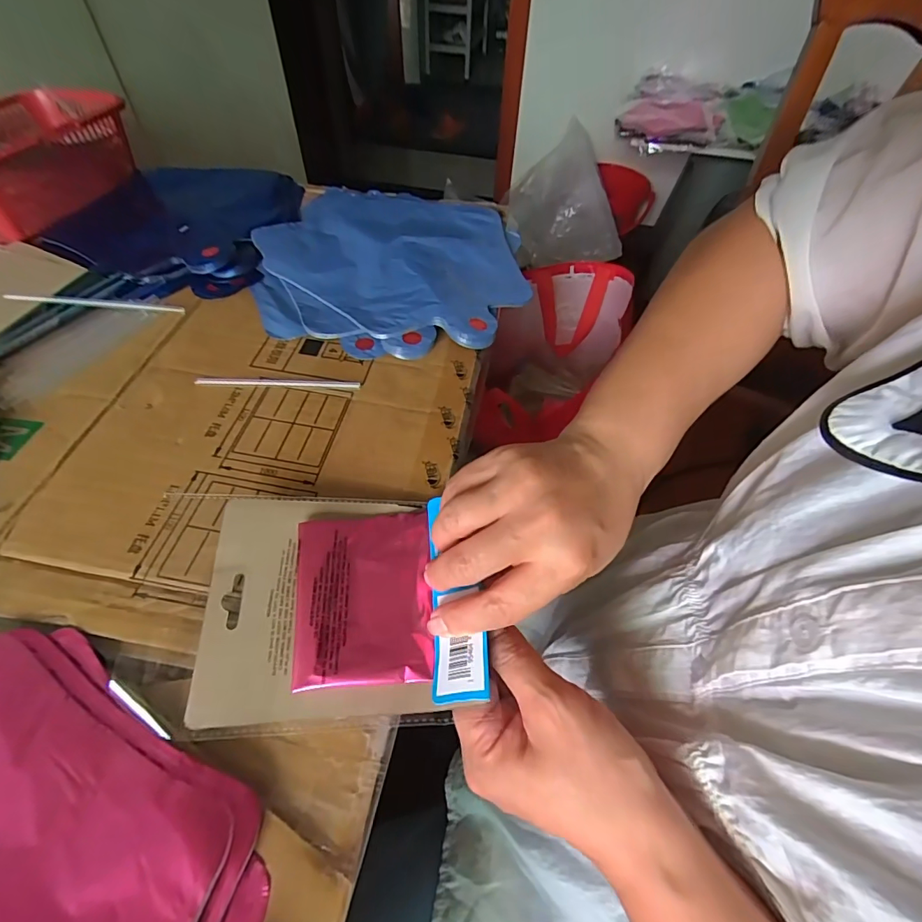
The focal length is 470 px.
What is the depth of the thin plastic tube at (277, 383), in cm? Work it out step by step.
Edge pixels: (195, 380), (361, 386)
Actual size ≈ 12.5 cm
Size in the image = sqrt((361 - 195)^2 + (386 - 380)^2) = 166 px
Depth = focal length * actual size / size in the image = 470 * 12.5 / 166 = 35.4 cm
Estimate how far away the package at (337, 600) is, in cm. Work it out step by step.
Edge pixels: (199, 637), (485, 637)
Actual size ≈ 15.3 cm
Size in the image = 485 - 199 = 286 px
Depth = focal length * actual size / size in the image = 470 * 15.3 / 286 = 25.1 cm
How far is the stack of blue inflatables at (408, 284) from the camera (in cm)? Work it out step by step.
Edge pixels: (251, 289), (532, 289)
Actual size ≈ 26.7 cm
Size in the image = 532 - 251 = 281 px
Depth = focal length * actual size / size in the image = 470 * 26.7 / 281 = 44.7 cm
